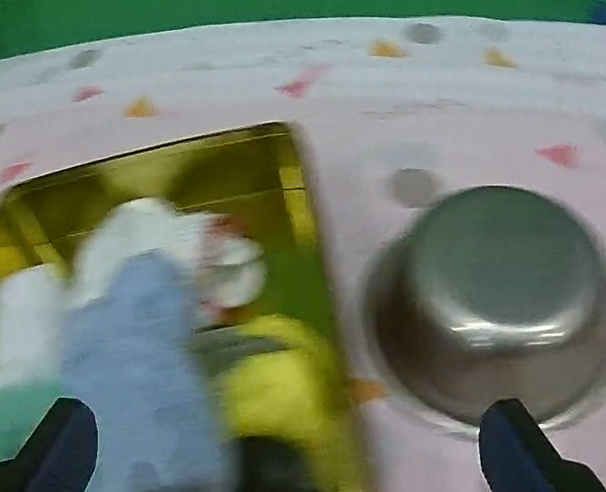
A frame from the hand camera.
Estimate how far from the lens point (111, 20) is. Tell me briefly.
The picture puts point (111, 20) at a depth of 50.0 centimetres.
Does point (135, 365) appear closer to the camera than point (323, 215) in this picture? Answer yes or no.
Yes
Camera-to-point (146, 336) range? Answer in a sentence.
From the viewpoint of this photo, point (146, 336) is 17.7 centimetres away.
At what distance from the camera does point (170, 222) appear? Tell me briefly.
The camera sees point (170, 222) at a depth of 27.3 centimetres.
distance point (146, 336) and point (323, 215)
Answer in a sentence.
A straight line from point (146, 336) to point (323, 215) would be 15.0 centimetres long.
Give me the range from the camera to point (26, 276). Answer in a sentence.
From the viewpoint of this photo, point (26, 276) is 24.8 centimetres away.
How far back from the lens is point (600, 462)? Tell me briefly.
The distance between the lens and point (600, 462) is 19.2 centimetres.
